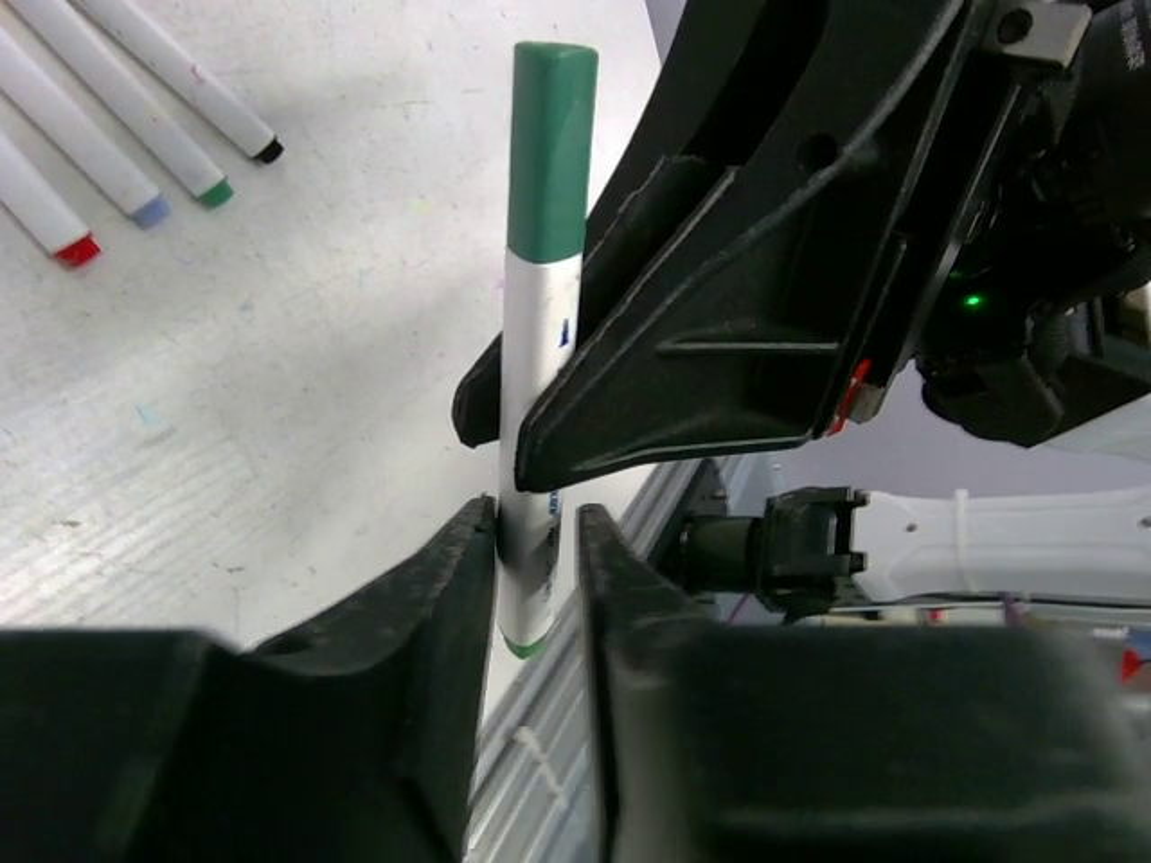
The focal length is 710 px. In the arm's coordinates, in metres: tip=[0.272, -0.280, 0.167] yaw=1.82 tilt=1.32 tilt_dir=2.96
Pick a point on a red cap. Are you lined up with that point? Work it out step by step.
Red cap: pixel (74, 256)
Spot straight below the gripper: (147, 535)
Gap right in the picture ≈ -0.036 m
Gap up in the picture ≈ 0.080 m
Picture right, in the arm's axes = (cos(yaw), sin(yaw)) = (cos(1.82), sin(1.82)) = (-0.247, 0.969)
Picture up, in the arm's axes = (-sin(yaw), cos(yaw)) = (-0.969, -0.247)
Move = gap right * picture right + gap up * picture up = -0.036 * (-0.247, 0.969) + 0.080 * (-0.969, -0.247) = (-0.069, -0.055) m
Target = tip + move = (0.272, -0.280) + (-0.069, -0.055) = (0.203, -0.335) m
Distance to move = sqrt((-0.069)^2 + (-0.055)^2) = 0.088 m
Lined up (within 0.02 m)? 0.088 >= 0.02, so no
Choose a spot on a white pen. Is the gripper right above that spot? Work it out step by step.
White pen: pixel (173, 62)
Spot straight below the gripper: (147, 535)
Gap right in the picture ≈ -0.018 m, ignoring height (the point only appears right of the landing spot because of the viewpoint)
Gap up in the picture ≈ 0.157 m
Picture right, in the arm's axes = (cos(yaw), sin(yaw)) = (cos(1.82), sin(1.82)) = (-0.247, 0.969)
Picture up, in the arm's axes = (-sin(yaw), cos(yaw)) = (-0.969, -0.247)
Move = gap right * picture right + gap up * picture up = -0.018 * (-0.247, 0.969) + 0.157 * (-0.969, -0.247) = (-0.148, -0.056) m
Target = tip + move = (0.272, -0.280) + (-0.148, -0.056) = (0.124, -0.336) m
Distance to move = sqrt((-0.148)^2 + (-0.056)^2) = 0.158 m
Lined up (within 0.02 m)? 0.158 >= 0.02, so no
